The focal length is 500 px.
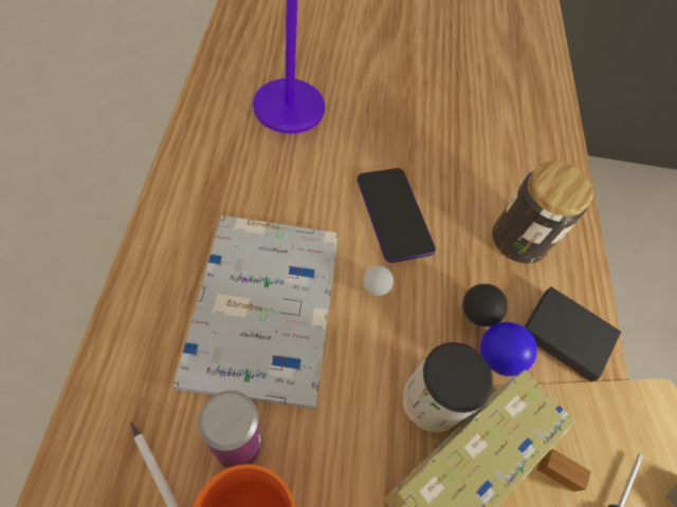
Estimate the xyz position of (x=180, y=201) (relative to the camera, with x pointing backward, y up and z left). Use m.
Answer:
(-0.722, 0.075, 0.227)

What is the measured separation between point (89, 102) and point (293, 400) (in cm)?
158.1

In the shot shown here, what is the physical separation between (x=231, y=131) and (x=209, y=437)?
1.663ft

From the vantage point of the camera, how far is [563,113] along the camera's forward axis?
89.9 cm

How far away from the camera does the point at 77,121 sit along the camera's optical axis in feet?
5.577

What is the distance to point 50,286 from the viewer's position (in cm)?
139.6

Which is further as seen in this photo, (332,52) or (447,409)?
(332,52)

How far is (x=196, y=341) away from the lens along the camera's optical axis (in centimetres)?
60.7

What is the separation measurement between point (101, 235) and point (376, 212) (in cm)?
107.3

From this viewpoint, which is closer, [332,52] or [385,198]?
[385,198]

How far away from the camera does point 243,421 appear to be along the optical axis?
1.480 ft

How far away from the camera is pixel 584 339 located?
0.651 m

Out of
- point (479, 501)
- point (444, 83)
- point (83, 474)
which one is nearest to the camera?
point (479, 501)

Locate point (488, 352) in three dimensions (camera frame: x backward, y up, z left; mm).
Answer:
(-607, -119, -181)

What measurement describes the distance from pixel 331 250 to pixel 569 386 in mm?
352

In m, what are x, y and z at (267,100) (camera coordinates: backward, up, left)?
(-0.815, 0.248, 0.116)

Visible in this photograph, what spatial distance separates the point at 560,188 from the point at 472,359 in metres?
0.258

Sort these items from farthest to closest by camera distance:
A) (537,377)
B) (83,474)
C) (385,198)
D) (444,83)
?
(444,83), (385,198), (537,377), (83,474)

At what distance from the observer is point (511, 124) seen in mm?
872

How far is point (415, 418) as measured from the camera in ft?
1.897

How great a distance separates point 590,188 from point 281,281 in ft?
1.347

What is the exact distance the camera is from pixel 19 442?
1.194m

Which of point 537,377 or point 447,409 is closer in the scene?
point 447,409
